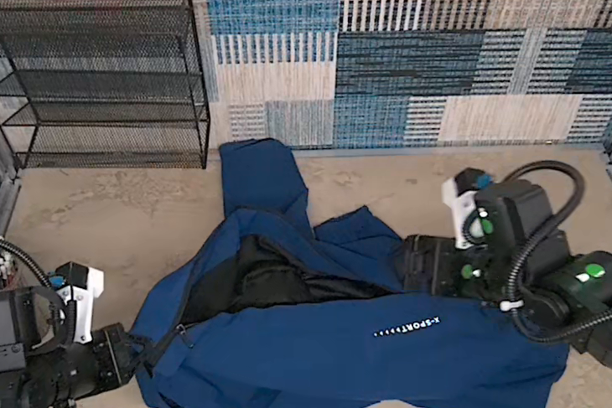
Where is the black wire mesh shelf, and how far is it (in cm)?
(76, 73), 111.9 cm
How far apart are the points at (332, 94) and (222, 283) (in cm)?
43.9
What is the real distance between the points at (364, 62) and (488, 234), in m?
0.576
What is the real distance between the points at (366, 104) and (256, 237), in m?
0.359
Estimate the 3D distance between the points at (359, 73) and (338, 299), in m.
0.416
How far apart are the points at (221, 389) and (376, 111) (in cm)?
60.0
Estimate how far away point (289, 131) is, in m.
1.232
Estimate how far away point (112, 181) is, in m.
1.195
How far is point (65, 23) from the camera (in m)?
1.040
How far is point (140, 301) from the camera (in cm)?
83.0
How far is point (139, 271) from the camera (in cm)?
105.7
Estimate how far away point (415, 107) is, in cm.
119.3
